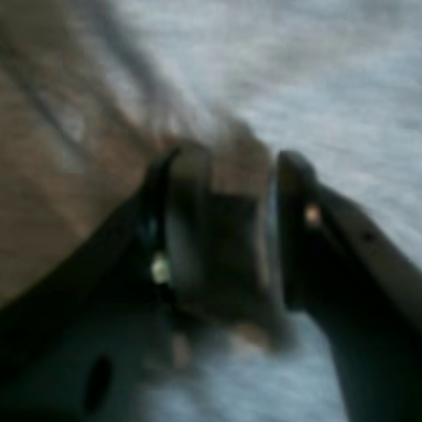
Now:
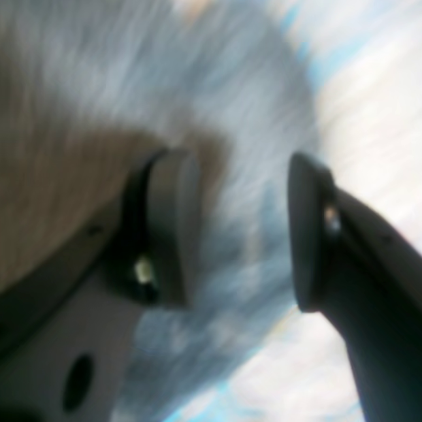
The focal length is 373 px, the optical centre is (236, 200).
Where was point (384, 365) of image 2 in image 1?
on the gripper
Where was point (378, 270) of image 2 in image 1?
on the gripper
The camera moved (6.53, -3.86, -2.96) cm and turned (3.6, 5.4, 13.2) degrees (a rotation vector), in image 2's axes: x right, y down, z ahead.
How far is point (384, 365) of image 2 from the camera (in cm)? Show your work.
Match in image 1: it moves with the camera, so can't triangulate
Estimated depth ≈ 7.1 cm
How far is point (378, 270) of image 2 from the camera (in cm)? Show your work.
Match in image 1: it moves with the camera, so can't triangulate
Estimated depth ≈ 7.1 cm
